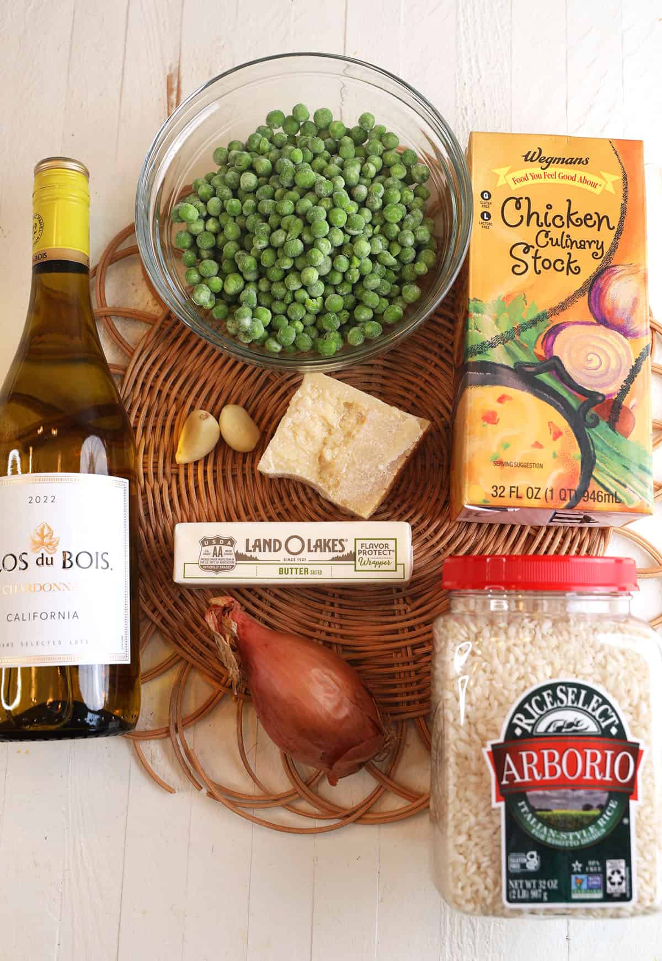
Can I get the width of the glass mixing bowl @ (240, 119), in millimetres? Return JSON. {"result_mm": 171}
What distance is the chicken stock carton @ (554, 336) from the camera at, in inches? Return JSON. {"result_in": 22.1}
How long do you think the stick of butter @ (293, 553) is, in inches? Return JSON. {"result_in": 4.8}
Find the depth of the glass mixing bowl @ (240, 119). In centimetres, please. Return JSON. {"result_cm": 62.0}
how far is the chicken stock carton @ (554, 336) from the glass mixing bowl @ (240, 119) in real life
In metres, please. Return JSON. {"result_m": 0.215}
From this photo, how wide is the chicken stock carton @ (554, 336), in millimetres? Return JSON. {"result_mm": 96}
